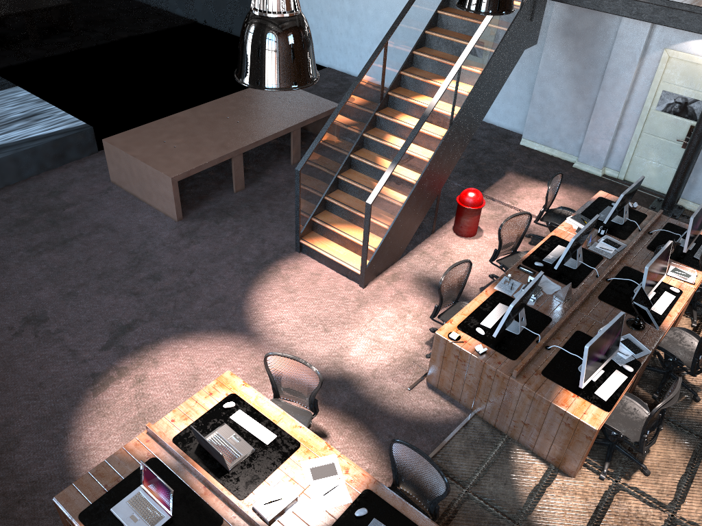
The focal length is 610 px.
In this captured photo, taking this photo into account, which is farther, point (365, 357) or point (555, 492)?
point (365, 357)

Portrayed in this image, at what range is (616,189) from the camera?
10.3 meters

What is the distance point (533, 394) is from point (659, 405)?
3.45 feet

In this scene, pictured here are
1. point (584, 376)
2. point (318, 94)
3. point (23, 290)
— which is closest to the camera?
point (584, 376)

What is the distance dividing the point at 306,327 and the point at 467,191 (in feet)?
10.3

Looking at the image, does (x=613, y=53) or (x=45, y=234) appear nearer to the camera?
(x=45, y=234)

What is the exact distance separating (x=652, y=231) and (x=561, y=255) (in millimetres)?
1465

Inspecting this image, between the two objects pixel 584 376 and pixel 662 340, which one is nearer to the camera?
pixel 584 376

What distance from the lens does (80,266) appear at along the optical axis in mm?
7895

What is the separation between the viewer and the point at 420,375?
6675mm

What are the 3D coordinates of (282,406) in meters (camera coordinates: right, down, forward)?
(-0.64, 1.34, 5.69)

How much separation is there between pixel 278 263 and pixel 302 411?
114 inches

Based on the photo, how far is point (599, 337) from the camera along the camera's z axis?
5.45m

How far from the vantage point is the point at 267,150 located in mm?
10740

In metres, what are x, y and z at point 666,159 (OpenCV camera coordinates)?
(5.16, -1.69, 9.96)

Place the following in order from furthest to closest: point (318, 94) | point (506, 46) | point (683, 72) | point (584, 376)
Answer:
point (318, 94), point (683, 72), point (506, 46), point (584, 376)

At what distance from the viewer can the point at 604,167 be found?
1064cm

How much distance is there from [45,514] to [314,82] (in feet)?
14.6

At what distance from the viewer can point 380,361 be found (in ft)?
22.4

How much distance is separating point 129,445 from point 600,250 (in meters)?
5.75

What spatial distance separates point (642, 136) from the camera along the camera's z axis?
32.9 feet

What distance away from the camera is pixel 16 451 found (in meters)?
5.67

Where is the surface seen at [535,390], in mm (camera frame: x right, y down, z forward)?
(1714, 1186, 5639)
